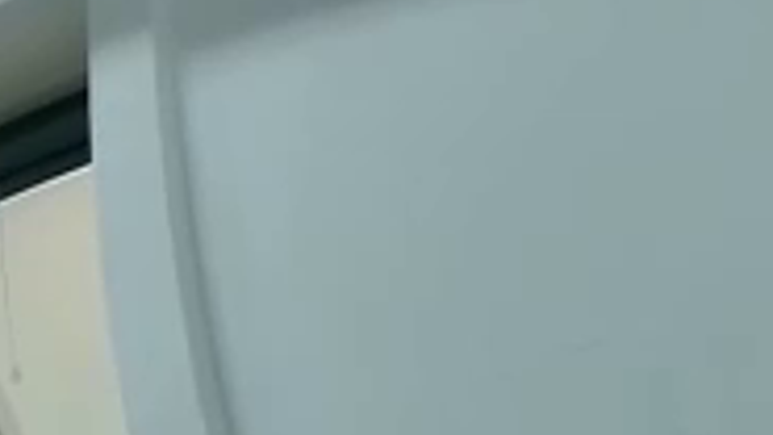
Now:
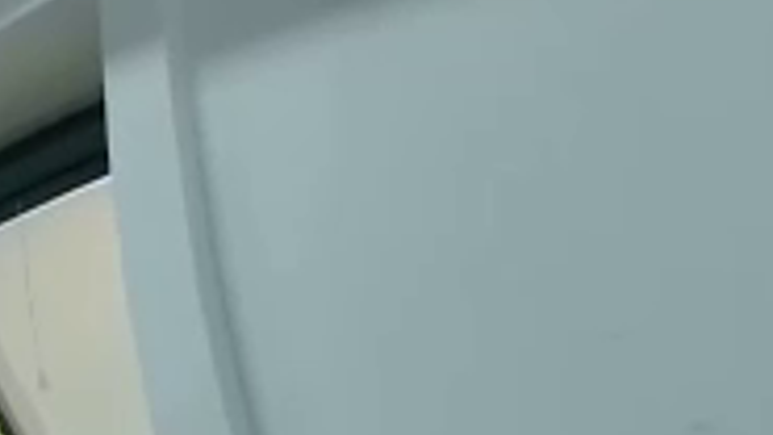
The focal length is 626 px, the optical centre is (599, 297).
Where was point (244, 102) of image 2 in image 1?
[230, 95]
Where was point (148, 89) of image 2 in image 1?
[133, 79]
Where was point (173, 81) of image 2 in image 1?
[159, 71]
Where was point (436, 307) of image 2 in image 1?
[418, 311]
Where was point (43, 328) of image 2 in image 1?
[18, 317]
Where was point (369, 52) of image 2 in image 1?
[359, 50]
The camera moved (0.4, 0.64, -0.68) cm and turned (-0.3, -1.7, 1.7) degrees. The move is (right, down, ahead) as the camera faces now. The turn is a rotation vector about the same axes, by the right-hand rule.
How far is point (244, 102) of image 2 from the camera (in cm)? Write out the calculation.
Same point in image 1: (230, 95)
Lens distortion: too large to triangulate
Depth ≈ 76.1 cm
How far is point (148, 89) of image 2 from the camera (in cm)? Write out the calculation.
Same point in image 1: (133, 79)
Lens distortion: too large to triangulate
Depth ≈ 71.7 cm
